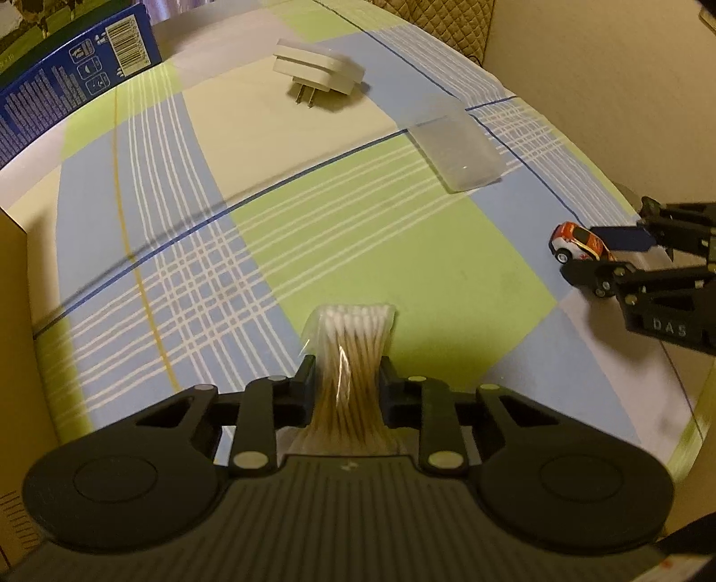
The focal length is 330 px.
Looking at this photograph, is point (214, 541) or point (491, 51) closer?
point (214, 541)

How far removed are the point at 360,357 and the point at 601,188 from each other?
10.92 inches

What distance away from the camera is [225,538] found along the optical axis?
0.04m

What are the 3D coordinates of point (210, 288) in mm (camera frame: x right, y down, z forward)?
(-83, 3, 188)

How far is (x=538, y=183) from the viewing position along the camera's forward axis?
9.17 inches

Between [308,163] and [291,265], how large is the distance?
8.1 cm

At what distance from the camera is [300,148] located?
0.23 metres

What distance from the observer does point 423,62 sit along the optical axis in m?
0.29

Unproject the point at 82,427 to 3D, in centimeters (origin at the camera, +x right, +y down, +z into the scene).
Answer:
(-16.9, 9.2, 14.6)

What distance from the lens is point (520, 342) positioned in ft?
0.59

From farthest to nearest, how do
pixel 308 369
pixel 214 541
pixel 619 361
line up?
pixel 619 361 → pixel 308 369 → pixel 214 541

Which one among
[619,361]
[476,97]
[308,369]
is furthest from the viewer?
[476,97]

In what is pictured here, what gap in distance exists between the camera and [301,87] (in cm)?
24.7

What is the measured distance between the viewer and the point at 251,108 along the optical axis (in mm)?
251

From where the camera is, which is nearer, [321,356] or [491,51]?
[321,356]

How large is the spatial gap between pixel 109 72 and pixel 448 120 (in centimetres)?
38.0

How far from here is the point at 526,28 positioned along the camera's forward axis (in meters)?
0.55

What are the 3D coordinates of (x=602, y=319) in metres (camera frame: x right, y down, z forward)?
(0.179, 0.026, 0.185)

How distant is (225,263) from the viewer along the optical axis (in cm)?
19.4

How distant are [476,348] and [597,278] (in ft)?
0.30

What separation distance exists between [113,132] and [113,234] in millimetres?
133

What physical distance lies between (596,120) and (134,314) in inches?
35.16
